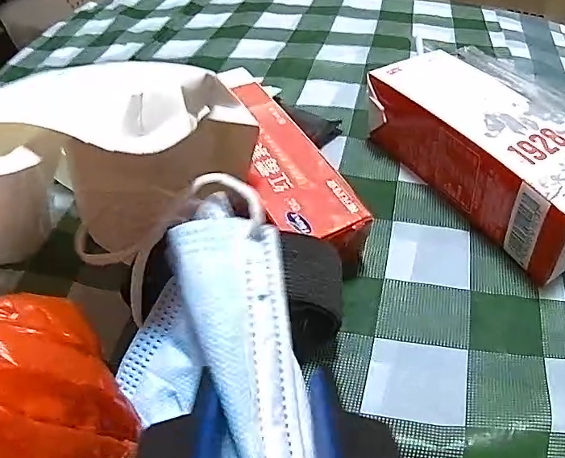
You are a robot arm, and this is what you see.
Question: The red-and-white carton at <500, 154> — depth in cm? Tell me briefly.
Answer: The depth is 17.1 centimeters.

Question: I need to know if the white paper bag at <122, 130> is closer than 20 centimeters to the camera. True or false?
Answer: True

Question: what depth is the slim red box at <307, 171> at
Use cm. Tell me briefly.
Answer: 18.4 centimeters.

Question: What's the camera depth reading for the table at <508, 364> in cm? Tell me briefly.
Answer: About 14.9 centimeters.

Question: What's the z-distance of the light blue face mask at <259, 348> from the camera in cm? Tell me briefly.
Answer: It's roughly 10.8 centimeters from the lens.

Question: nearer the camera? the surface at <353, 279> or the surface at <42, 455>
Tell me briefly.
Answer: Pretty sure it's the surface at <42, 455>.

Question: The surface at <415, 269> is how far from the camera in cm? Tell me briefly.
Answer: The camera is 18.2 centimeters from the surface at <415, 269>.

